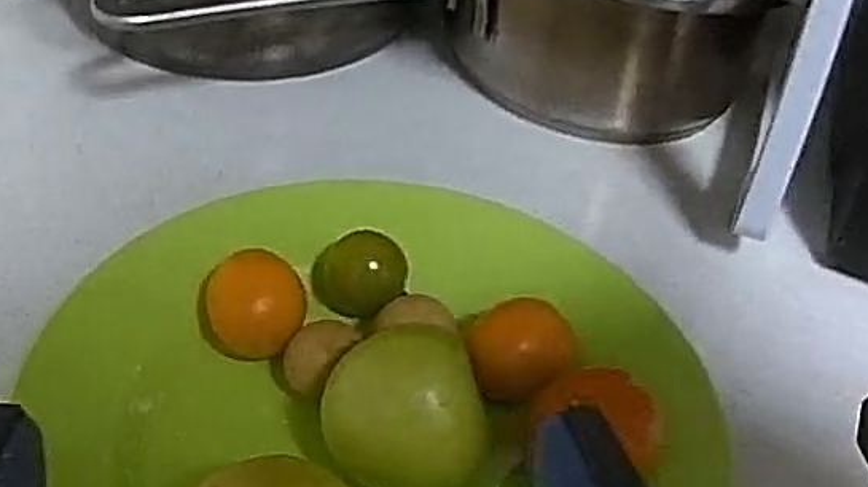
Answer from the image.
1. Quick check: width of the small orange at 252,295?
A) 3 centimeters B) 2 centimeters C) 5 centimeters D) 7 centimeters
A
